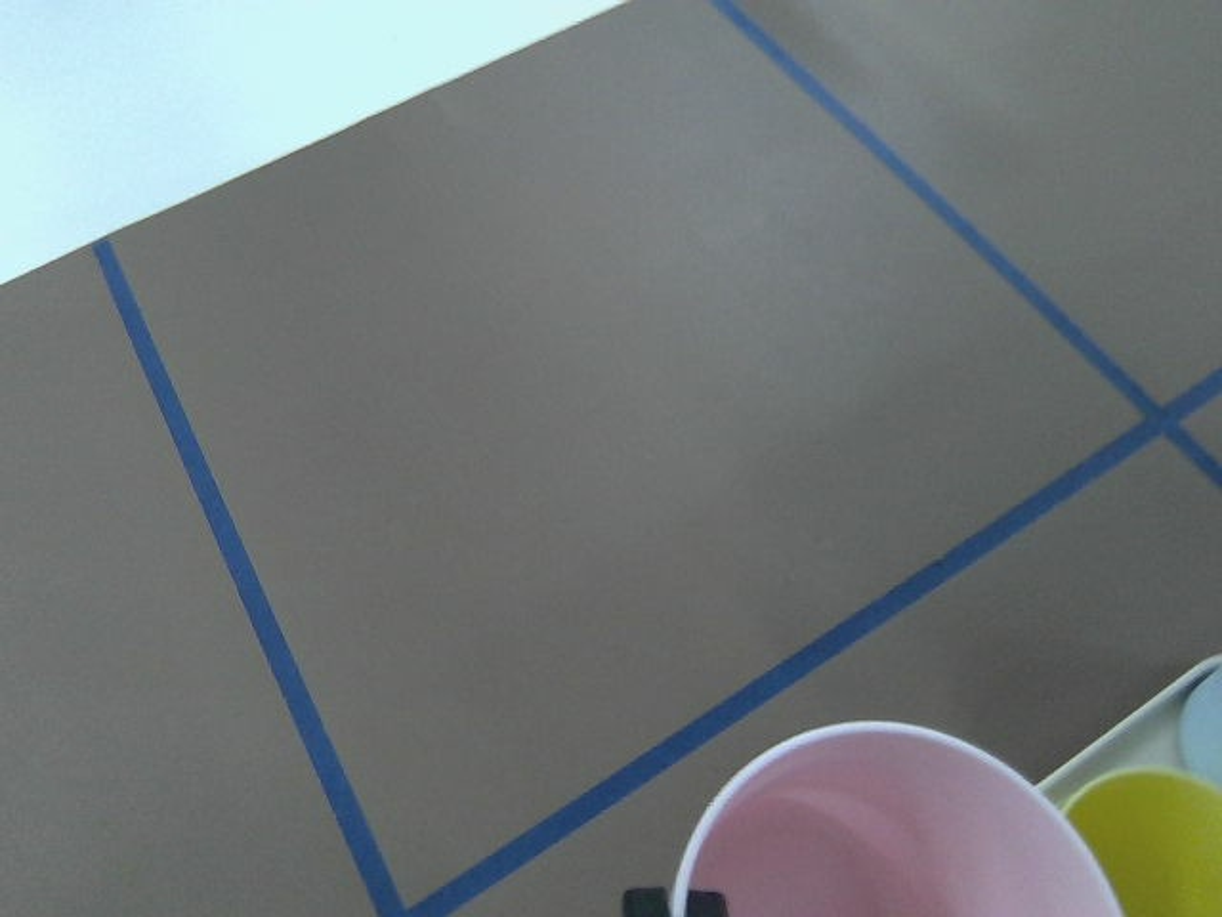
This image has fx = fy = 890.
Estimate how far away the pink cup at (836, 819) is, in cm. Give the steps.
Physical span ≈ 7.8 cm
Edge pixels: (701, 819), (1064, 819)
Span in pixels = 1064 - 701 = 363 px
Distance = focal length · physical span / span in pixels = 890 · 7.8 / 363 = 19.1 cm
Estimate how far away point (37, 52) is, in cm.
73.5
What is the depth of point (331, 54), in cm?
71.7
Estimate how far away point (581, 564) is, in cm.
39.8
